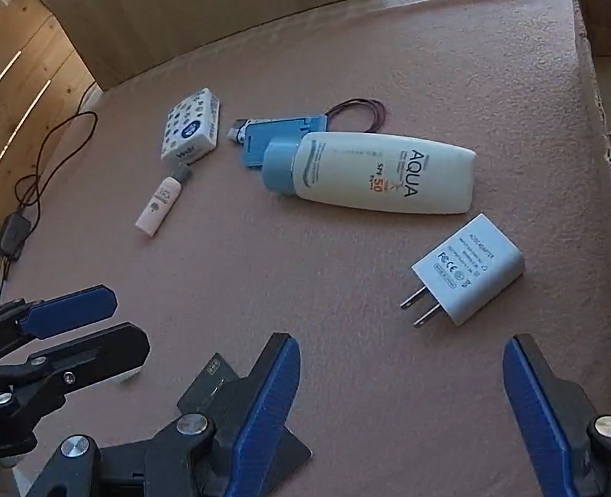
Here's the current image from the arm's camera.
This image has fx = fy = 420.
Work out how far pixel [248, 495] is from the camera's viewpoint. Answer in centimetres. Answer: 7.4
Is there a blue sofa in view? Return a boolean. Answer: false
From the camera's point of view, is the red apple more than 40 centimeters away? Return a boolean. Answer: red apple not visible
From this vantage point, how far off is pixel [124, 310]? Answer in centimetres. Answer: 35.0
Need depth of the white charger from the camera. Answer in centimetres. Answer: 19.3
